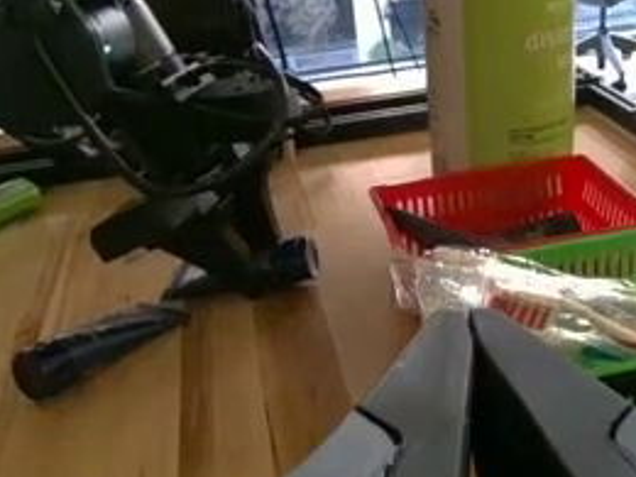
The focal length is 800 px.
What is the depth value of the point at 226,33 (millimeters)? 670 mm
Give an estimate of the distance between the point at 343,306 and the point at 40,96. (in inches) 8.4 in
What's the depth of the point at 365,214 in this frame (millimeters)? 615 mm
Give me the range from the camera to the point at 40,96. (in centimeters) 40.6 cm
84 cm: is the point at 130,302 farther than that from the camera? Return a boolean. false
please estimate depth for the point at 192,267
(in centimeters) 54.6 cm
